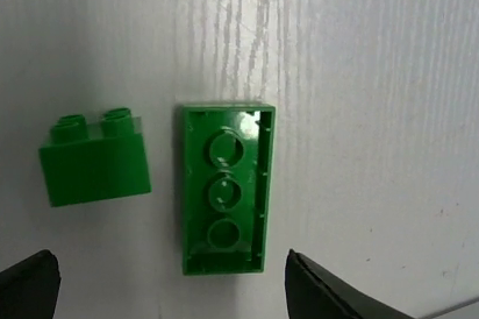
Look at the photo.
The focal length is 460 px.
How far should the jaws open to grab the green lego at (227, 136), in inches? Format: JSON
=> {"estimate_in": 1.2}
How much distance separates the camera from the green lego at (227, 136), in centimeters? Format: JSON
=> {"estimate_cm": 16.1}
